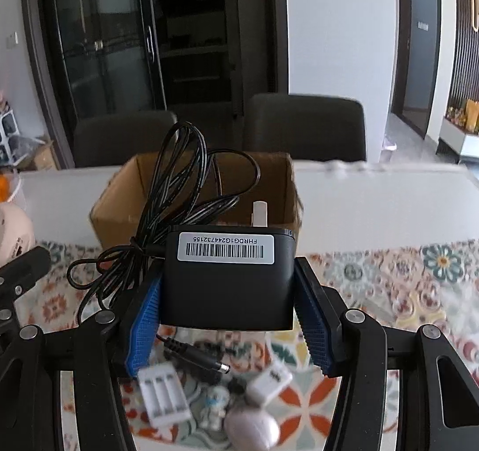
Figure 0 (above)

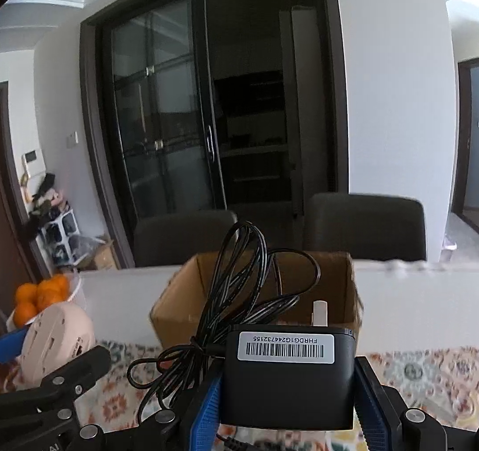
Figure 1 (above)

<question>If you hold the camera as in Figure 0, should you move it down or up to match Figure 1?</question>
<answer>Up.</answer>
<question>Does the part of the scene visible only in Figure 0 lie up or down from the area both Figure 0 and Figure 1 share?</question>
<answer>Down.</answer>
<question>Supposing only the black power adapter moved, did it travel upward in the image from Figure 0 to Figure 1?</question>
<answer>No.</answer>
